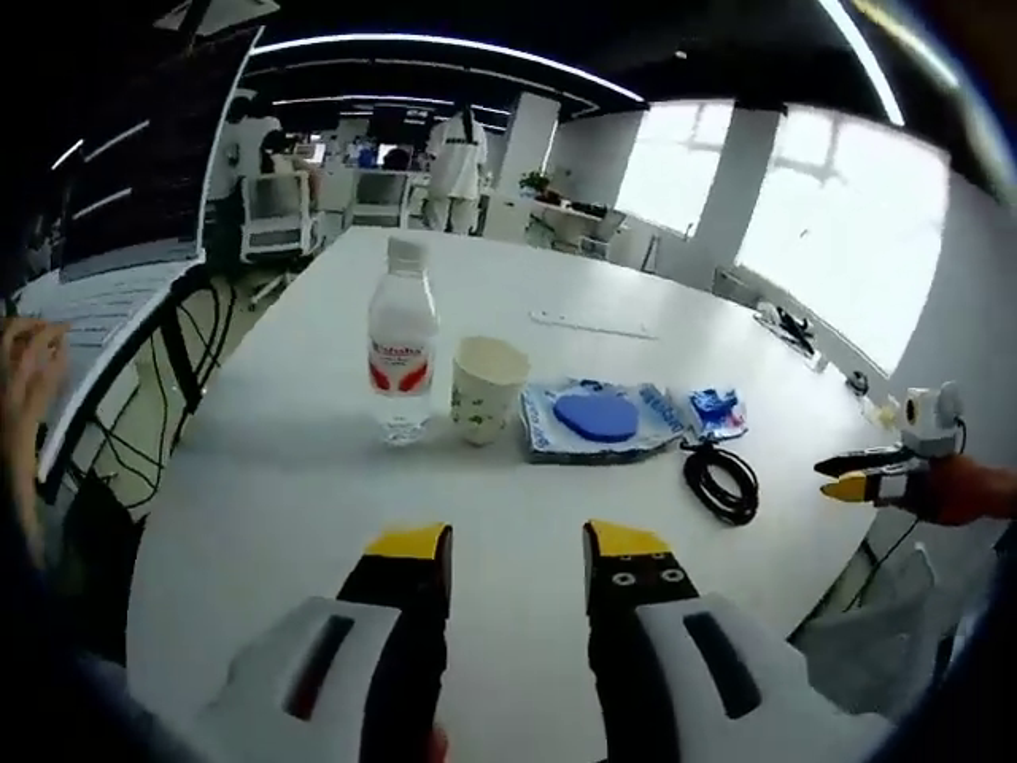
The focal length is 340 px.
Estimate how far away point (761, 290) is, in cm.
219.9
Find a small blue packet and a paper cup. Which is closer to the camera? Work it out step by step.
Small blue packet: at (715, 410), depth ≈ 43.5 cm
Paper cup: at (487, 387), depth ≈ 26.3 cm
Compare the depths: 26.3 < 43.5
Closer to the camera: paper cup
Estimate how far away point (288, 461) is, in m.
0.234
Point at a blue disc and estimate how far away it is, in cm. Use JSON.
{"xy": [595, 417], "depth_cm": 36.7}
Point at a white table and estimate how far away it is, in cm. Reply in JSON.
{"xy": [525, 541], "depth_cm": 23.8}
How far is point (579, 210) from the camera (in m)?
3.372
